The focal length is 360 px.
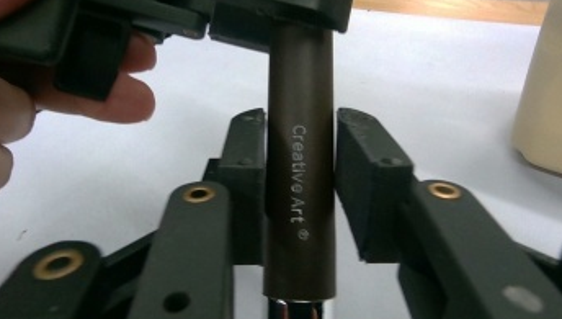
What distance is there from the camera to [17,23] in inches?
3.83

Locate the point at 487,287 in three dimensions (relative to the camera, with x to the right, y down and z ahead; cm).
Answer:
(2.9, 1.8, 5.0)

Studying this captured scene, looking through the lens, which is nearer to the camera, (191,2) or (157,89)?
(191,2)

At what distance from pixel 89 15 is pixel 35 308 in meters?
0.100

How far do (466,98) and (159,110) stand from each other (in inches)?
9.43

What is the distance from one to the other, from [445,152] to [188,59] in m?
0.266

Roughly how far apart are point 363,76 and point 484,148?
0.112 metres

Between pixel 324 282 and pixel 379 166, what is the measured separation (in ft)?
0.101

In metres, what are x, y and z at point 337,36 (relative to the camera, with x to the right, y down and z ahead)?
(0.055, -0.121, 0.346)

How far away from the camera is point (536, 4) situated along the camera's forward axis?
0.363 meters

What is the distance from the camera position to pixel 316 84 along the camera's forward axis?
0.099 m

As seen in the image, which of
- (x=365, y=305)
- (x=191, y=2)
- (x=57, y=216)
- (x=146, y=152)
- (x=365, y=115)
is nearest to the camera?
(x=365, y=115)

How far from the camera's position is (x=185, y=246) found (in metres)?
0.058

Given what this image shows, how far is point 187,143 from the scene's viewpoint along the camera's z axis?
0.867ft

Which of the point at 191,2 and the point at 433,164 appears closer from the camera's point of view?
the point at 191,2

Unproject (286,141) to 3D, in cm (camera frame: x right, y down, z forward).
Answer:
(0.2, -0.5, 9.6)

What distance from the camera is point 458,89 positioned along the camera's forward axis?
0.832 feet

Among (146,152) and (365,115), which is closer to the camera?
(365,115)

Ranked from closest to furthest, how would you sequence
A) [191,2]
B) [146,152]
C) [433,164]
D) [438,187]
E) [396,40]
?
1. [438,187]
2. [191,2]
3. [433,164]
4. [146,152]
5. [396,40]

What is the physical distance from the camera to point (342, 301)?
0.161 meters

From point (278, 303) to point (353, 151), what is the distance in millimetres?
39

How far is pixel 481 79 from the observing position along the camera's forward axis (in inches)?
10.11

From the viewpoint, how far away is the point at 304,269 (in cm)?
8.3
